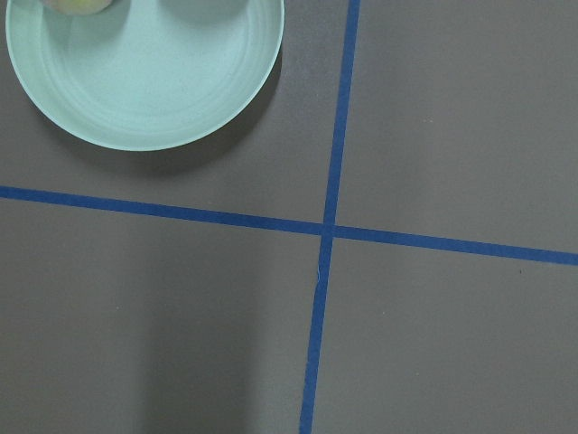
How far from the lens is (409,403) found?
0.346m

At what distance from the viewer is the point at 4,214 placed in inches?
14.00

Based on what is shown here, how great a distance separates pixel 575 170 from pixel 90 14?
44.5cm

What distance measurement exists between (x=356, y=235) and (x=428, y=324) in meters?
0.096

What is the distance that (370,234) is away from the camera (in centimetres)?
35.7

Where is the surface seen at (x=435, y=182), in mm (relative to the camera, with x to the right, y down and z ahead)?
(127, -29, 360)

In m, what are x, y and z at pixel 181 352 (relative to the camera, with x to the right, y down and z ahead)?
(-0.090, 0.114, 0.348)

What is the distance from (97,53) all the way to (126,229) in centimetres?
15.5

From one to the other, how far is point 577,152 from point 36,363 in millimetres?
497

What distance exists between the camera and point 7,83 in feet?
1.197

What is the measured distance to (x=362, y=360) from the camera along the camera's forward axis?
0.349 metres

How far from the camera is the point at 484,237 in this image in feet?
1.171

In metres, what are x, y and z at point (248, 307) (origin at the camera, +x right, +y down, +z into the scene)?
(-0.034, 0.078, 0.351)

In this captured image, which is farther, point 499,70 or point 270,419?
point 499,70

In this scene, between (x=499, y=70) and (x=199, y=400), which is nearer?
(x=199, y=400)

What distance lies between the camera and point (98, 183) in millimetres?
358

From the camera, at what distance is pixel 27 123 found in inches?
14.25

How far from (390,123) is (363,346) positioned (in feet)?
0.632

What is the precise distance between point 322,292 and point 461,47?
248 mm

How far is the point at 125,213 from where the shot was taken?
14.04 inches
